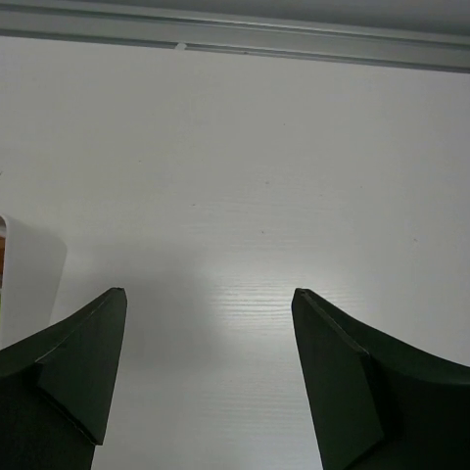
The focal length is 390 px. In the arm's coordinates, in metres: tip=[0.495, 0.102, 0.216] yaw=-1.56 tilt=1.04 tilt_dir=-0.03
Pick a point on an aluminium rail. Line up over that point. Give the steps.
Aluminium rail: pixel (287, 44)
Where the gripper would land: (198, 304)
Offset right in the picture ≈ 0.098 m
Offset up in the picture ≈ 0.280 m
Picture right, in the arm's axes = (cos(yaw), sin(yaw)) = (cos(-1.56), sin(-1.56)) = (0.011, -1.000)
Picture up, in the arm's axes = (-sin(yaw), cos(yaw)) = (1.000, 0.011)
Move = offset right × picture right + offset up × picture up = 0.098 × (0.011, -1.000) + 0.280 × (1.000, 0.011) = (0.281, -0.095) m
Goal = tip + move = (0.495, 0.102) + (0.281, -0.095) = (0.776, 0.007) m
Distance to move = √(0.281² + (-0.095)²) = 0.297 m
Lined up to begin with (within 0.02 m)? 0.297 ≥ 0.02, so no
